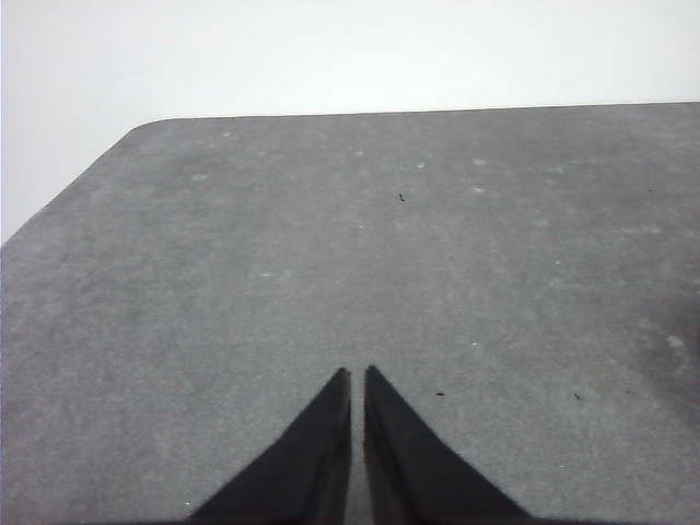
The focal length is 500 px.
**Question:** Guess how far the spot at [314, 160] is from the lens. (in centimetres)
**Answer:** 56.6 cm

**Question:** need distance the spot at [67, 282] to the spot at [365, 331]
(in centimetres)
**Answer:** 22.8 cm

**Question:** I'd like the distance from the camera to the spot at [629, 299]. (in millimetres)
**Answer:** 336 mm

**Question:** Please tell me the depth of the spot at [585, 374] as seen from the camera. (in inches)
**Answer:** 11.0 in

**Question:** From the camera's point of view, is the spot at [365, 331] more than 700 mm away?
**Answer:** no

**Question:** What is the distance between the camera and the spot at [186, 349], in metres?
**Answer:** 0.305 m

